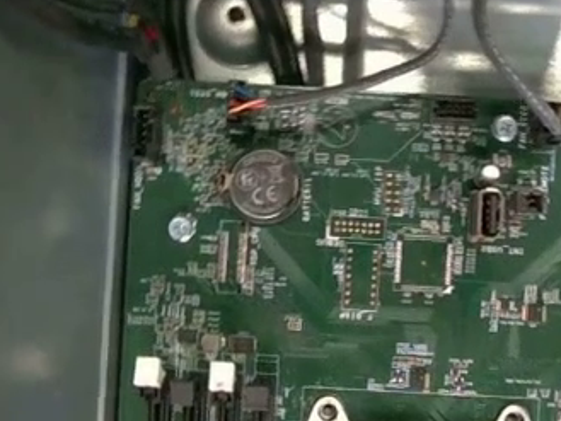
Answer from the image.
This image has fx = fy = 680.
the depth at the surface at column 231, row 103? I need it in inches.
7.4

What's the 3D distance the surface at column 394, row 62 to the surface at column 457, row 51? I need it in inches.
0.8

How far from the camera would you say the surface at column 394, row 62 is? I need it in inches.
8.5

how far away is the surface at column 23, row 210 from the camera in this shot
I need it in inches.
6.0

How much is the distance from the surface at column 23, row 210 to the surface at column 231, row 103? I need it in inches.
2.5

